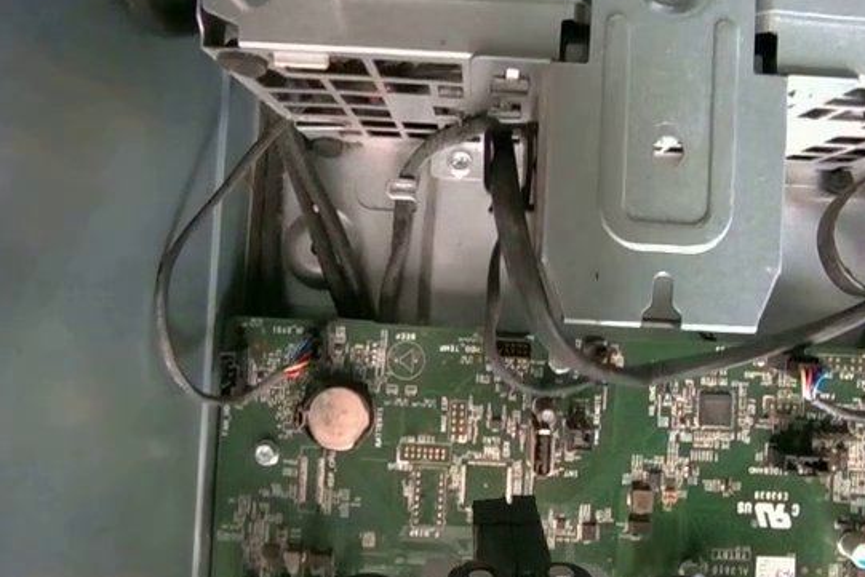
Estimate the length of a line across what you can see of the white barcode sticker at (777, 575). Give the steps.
True size: about 1.3 cm
Opposite edges: (755, 575), (795, 575)
Size in pixels = 795 - 755 = 40 px
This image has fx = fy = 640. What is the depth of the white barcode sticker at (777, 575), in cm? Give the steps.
Depth = focal length * true size / size in pixels = 640 * 1.3 / 40 = 20.8 cm
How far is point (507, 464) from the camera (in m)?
0.207
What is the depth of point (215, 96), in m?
0.195
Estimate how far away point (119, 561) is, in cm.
15.6
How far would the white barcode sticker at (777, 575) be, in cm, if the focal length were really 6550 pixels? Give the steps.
Depth = focal length * true size / size in pixels = 6550 * 1.3 / 40 = 212.9 cm
